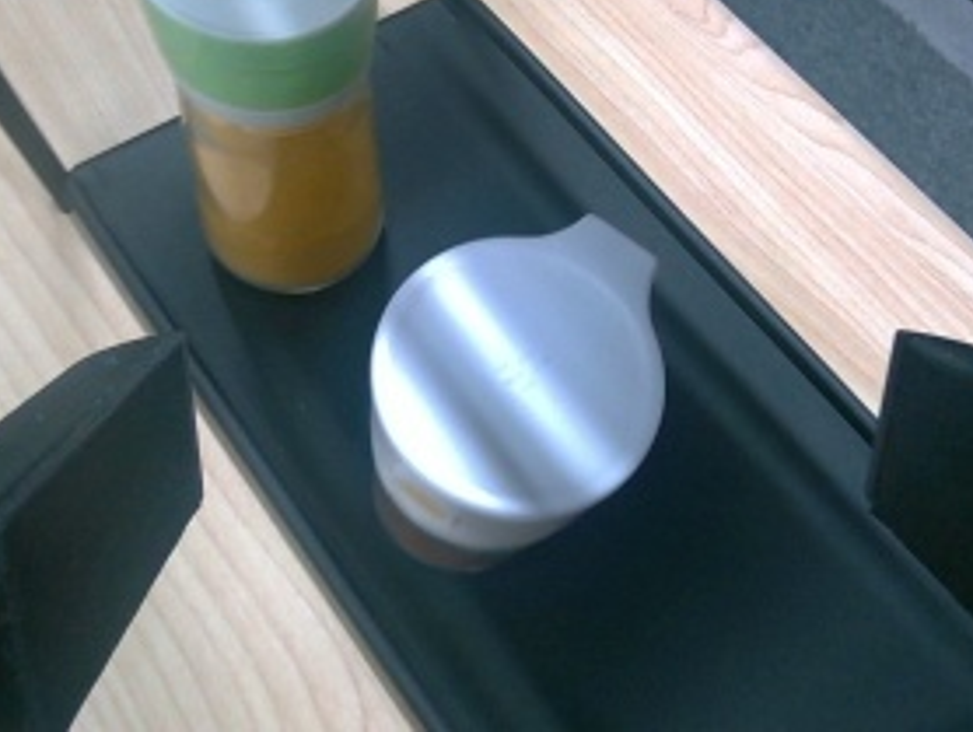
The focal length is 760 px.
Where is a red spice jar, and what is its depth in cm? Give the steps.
Position in the image: (516, 394)
Opposite edges: (372, 402), (662, 382)
Apparent span = √((662 - 372)² + (402 - 382)²) = 291 px
Physical span ≈ 7.7 cm
Depth = focal length × physical span / apparent span = 760 × 7.7 / 291 = 20.1 cm
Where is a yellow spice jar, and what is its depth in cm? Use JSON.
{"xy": [271, 103], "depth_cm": 25.9}
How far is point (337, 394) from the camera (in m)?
0.339
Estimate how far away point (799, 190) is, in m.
0.426
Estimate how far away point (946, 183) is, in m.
1.360
